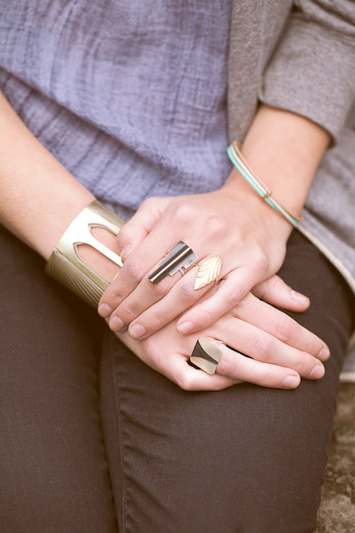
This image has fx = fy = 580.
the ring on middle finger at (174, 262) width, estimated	0.014 m
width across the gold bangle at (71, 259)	0.057 m
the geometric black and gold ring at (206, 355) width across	0.021 m
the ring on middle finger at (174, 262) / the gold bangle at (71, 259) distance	0.067 m
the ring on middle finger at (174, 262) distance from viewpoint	0.327 m
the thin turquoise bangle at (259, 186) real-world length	0.066 m
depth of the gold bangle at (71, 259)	0.351 m
